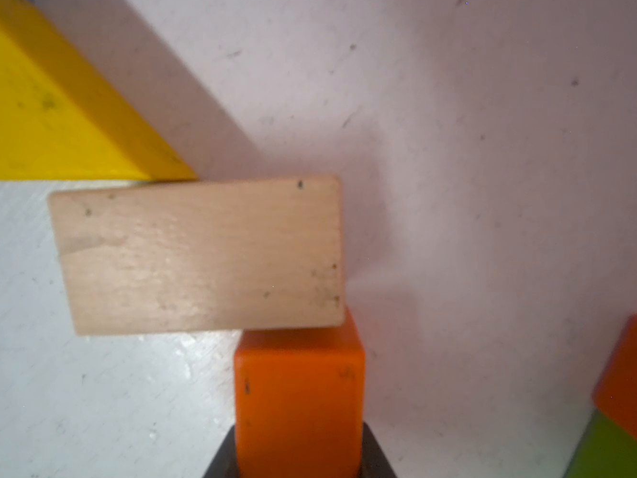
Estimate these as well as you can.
Measured from the camera, the spot at pixel x=396, y=181 is 3.6 inches away.
The spot at pixel x=363, y=101 appears at a camera distance of 3.5 inches.
The segment joining the spot at pixel x=260, y=51 and the spot at pixel x=524, y=253 has a length of 3.6 inches.
The distance between the lens and the spot at pixel x=229, y=250 is 2.7 inches.
The real-world distance between the spot at pixel x=363, y=101 and the spot at pixel x=229, y=250 is approximately 2.0 inches.
The image puts the spot at pixel x=260, y=51 at a depth of 3.3 inches.
